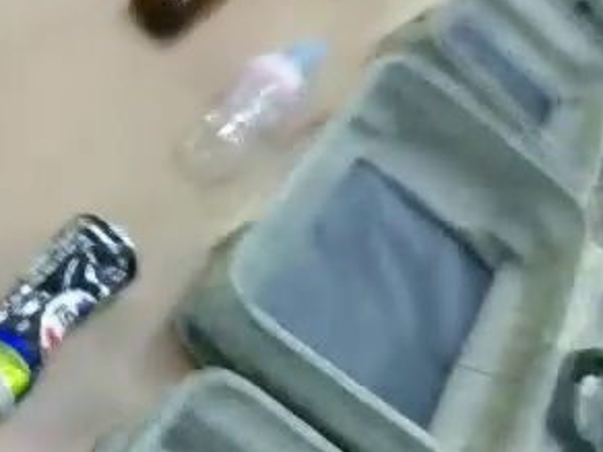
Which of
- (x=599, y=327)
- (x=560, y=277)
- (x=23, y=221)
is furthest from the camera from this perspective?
(x=599, y=327)

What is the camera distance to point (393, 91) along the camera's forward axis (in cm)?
61.0

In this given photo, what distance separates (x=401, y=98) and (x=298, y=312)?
20.7 centimetres

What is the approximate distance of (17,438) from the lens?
395 millimetres

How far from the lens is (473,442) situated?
507 millimetres

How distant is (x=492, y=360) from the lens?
0.567 m

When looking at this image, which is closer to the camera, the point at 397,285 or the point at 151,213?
the point at 151,213

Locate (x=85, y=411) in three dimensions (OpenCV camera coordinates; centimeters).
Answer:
(-12.8, 11.0, 42.4)

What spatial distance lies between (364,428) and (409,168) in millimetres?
282

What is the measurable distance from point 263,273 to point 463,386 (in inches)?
6.92

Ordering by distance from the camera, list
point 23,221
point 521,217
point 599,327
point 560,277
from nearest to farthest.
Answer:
point 23,221 → point 560,277 → point 521,217 → point 599,327

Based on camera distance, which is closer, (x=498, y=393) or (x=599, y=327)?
(x=498, y=393)

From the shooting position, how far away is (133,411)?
0.440 meters

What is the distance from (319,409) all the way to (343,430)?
0.021 m

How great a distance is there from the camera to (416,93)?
1.987ft

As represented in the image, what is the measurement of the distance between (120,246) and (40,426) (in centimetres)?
11.7

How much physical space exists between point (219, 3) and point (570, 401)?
0.583 m

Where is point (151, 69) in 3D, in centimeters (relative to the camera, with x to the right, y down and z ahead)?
(-11.7, -12.8, 58.5)

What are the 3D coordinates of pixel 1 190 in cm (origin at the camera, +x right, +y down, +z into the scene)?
(-19.7, -2.7, 46.9)

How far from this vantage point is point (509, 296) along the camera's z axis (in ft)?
2.034

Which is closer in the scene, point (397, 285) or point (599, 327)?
point (397, 285)

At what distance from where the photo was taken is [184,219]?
529mm

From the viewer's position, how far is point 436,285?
611 millimetres
